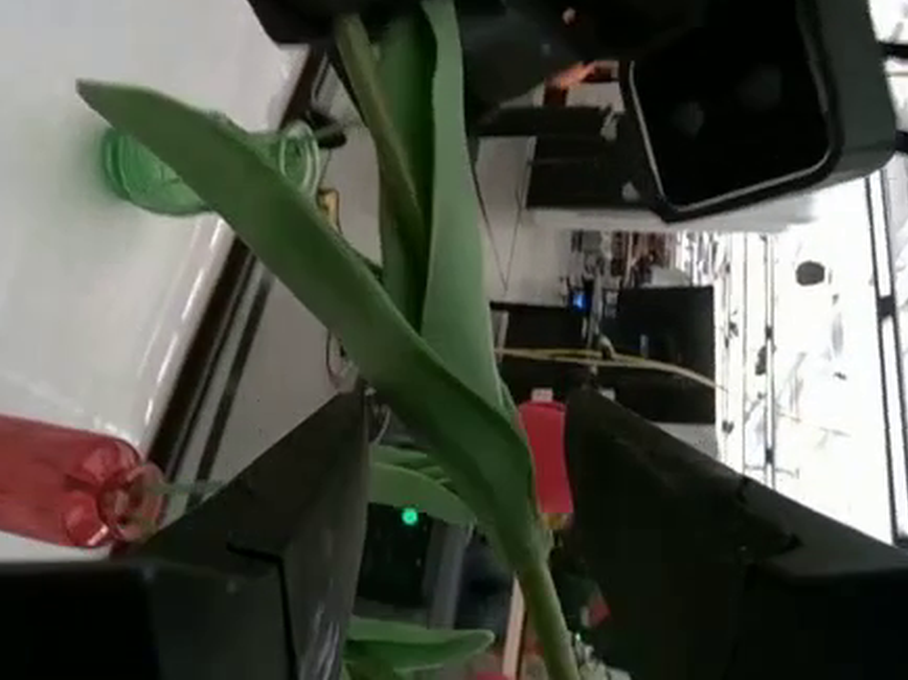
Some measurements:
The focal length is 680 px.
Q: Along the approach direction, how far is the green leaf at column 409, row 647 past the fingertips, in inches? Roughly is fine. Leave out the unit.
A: 3
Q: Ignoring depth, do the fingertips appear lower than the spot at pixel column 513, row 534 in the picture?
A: no
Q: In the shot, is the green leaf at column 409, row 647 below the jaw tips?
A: yes
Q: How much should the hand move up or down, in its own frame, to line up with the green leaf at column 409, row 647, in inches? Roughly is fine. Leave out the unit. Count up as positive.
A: -5
